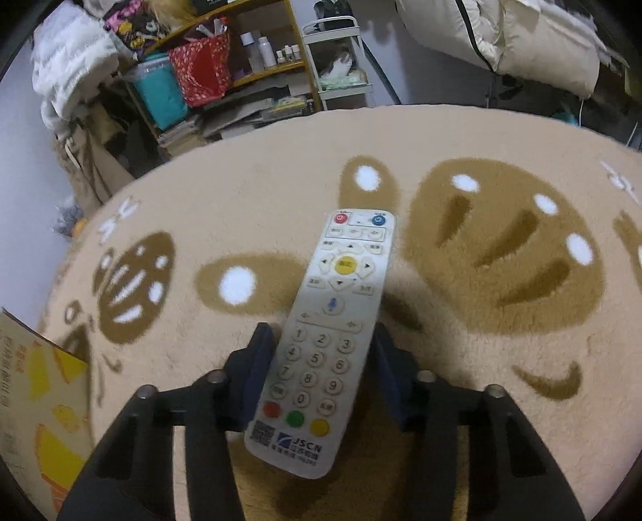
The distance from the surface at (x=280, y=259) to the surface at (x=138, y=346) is 13 cm.
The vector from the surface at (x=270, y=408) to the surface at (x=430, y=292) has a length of 10 cm.
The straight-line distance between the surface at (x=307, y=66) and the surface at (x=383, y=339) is 91 cm.
